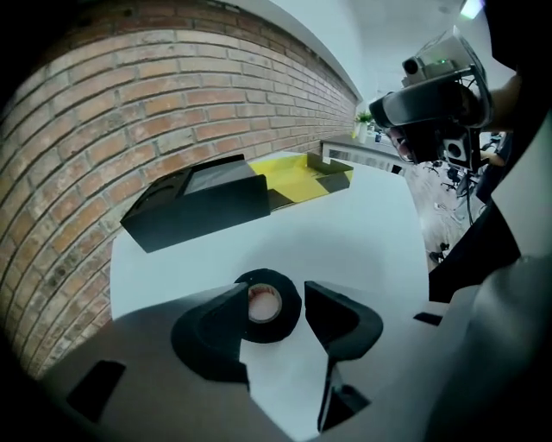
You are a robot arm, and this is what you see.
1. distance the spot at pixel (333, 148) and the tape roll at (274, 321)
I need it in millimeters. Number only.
1216
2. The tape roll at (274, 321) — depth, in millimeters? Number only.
97
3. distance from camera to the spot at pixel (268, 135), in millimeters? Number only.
555
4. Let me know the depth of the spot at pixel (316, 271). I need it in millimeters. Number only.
154
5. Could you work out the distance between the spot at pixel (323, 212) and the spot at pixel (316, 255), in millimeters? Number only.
98
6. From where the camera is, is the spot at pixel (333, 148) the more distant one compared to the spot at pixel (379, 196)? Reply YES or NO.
YES
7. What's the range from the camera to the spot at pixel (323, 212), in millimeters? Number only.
238
